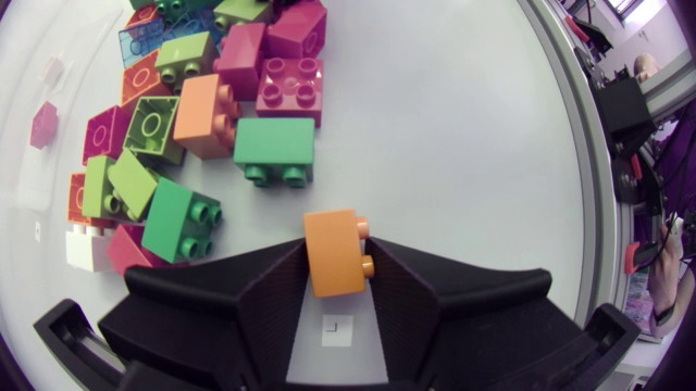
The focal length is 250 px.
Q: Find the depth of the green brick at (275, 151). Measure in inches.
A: About 3.6 in
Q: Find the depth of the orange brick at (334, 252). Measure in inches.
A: About 3.5 in
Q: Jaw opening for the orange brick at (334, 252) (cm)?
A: About 2.0 cm
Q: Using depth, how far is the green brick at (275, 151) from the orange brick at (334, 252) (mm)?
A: About 44 mm
